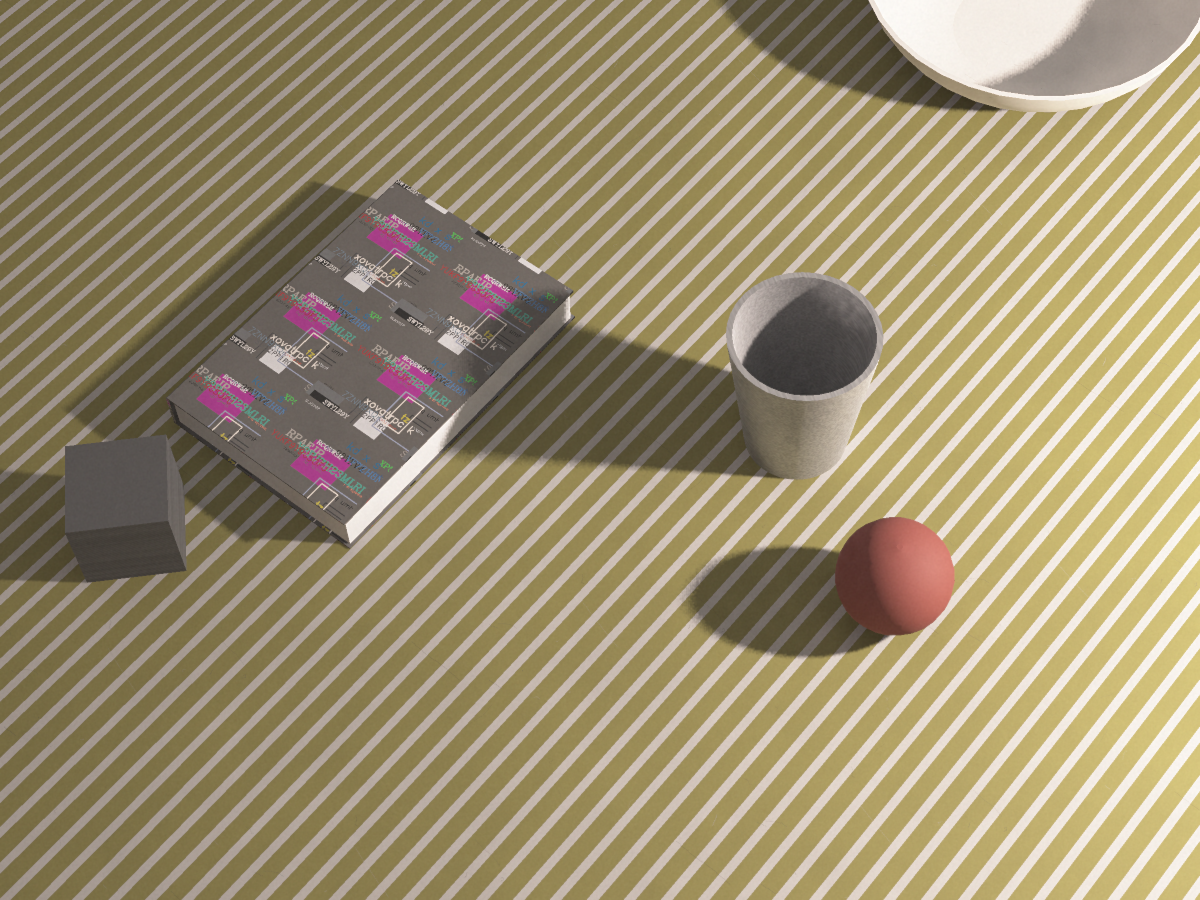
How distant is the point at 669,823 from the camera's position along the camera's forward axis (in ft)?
3.460

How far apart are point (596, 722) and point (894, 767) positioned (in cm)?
14.2

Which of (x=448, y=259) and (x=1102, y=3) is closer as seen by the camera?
(x=448, y=259)

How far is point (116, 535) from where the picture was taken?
1096 mm

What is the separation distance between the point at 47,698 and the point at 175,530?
0.330 ft

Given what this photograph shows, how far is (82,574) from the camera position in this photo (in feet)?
3.716

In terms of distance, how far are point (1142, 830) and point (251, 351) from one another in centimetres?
50.1

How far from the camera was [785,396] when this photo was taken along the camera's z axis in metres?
1.072

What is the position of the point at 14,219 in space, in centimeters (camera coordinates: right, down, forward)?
(-32.2, -12.7, 125.3)

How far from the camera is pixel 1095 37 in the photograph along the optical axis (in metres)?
1.299

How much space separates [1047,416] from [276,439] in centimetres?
39.3

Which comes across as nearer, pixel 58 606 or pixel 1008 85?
pixel 58 606

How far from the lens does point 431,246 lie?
1.206 meters

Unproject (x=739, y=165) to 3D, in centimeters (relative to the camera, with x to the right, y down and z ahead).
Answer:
(7.7, -15.8, 126.1)

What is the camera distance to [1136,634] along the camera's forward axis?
1101 mm

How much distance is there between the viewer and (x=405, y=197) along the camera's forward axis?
48.19 inches

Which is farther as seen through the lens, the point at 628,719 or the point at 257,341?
the point at 257,341
